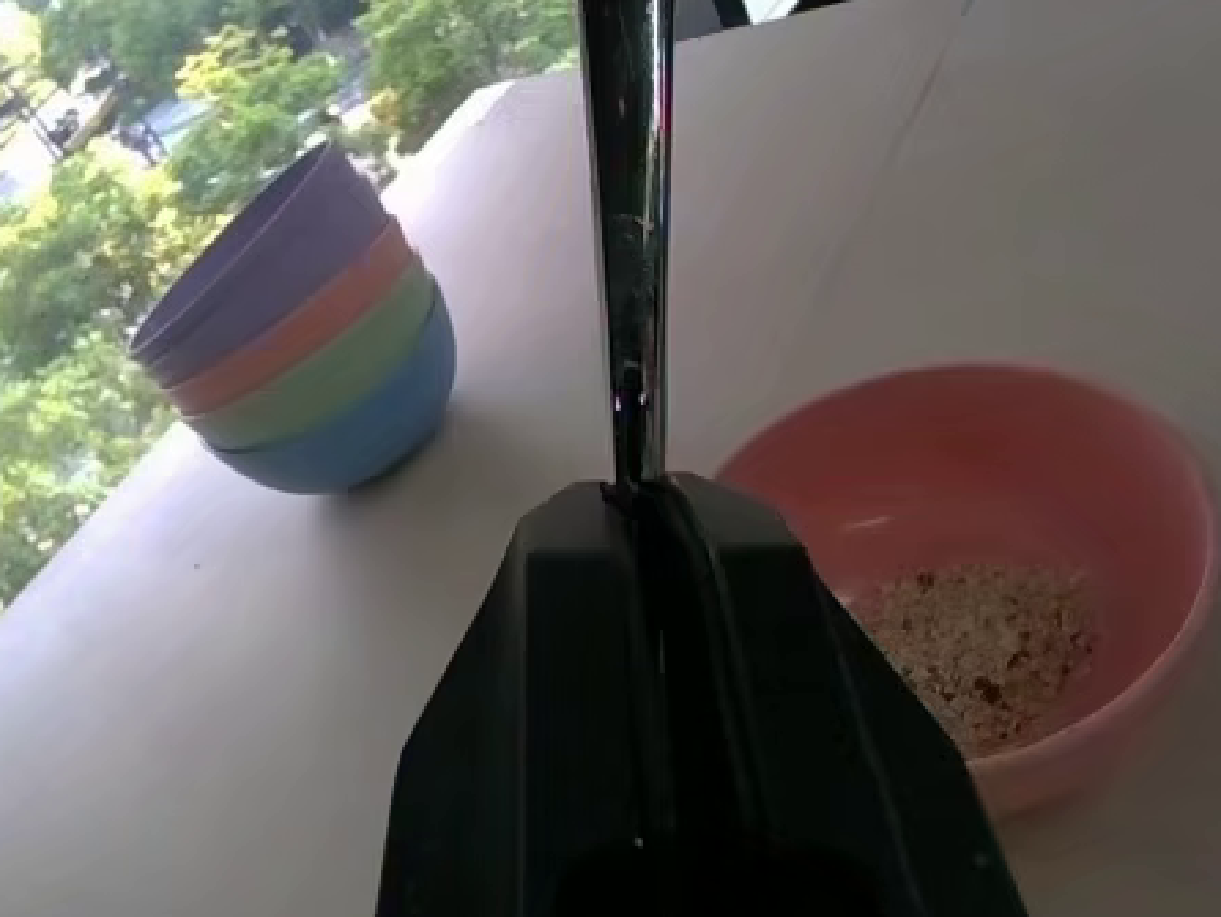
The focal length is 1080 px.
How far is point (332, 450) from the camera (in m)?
0.455
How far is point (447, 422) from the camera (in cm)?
46.3
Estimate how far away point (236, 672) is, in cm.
40.8
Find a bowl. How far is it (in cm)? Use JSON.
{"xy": [373, 433], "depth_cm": 45.5}
